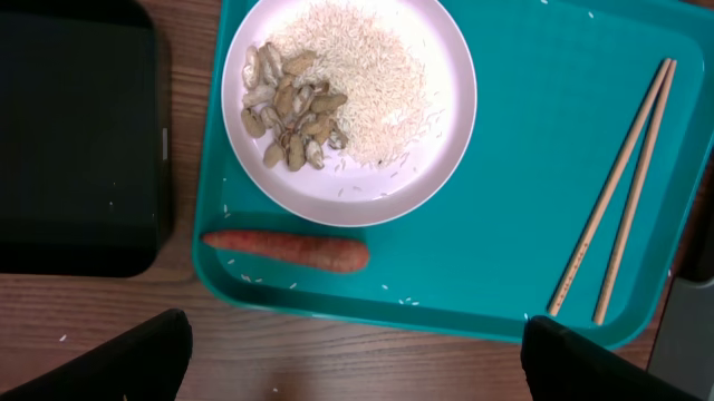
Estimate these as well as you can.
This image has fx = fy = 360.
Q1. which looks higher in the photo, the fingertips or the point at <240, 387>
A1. The fingertips

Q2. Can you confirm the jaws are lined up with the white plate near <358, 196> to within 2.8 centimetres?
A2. No

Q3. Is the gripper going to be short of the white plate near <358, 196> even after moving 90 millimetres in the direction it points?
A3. Yes

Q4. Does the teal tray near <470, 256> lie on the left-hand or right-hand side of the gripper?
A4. Right

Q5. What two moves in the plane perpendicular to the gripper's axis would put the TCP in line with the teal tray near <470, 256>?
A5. 9.8 centimetres right; 11.1 centimetres down

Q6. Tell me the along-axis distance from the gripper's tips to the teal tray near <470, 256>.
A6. 19.4 centimetres

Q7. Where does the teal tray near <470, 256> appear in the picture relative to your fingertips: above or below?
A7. Above

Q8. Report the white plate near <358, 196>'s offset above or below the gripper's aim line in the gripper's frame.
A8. 5.4 centimetres down

